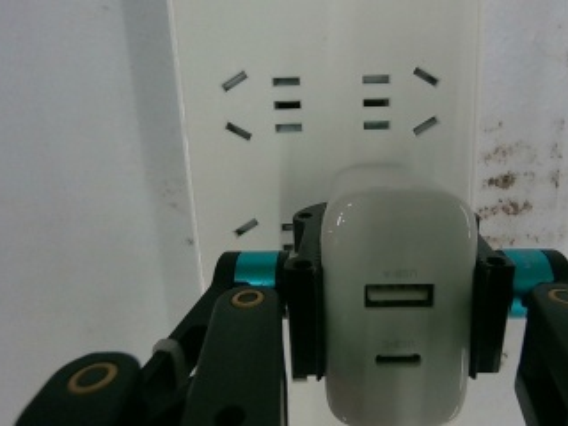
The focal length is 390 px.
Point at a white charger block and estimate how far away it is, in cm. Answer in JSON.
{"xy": [398, 226], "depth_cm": 7.4}
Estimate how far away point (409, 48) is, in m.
0.107
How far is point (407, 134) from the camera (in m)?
0.113
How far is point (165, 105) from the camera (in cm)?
13.4
